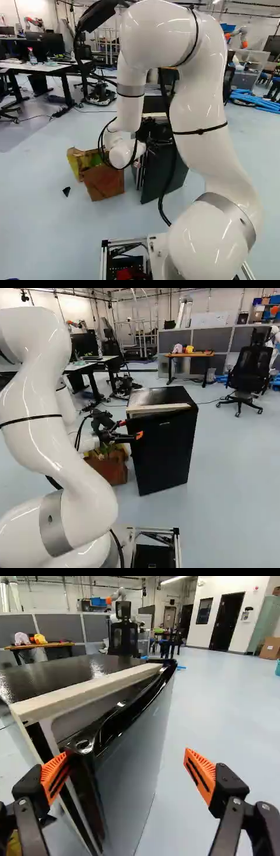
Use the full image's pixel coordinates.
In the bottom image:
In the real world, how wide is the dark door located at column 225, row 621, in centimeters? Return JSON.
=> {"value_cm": 83.5}
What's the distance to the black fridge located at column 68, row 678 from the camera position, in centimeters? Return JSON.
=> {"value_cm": 30.3}
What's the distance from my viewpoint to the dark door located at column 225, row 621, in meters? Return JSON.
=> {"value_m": 5.344}
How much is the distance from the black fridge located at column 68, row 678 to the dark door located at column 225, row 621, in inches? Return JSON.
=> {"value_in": 294.8}
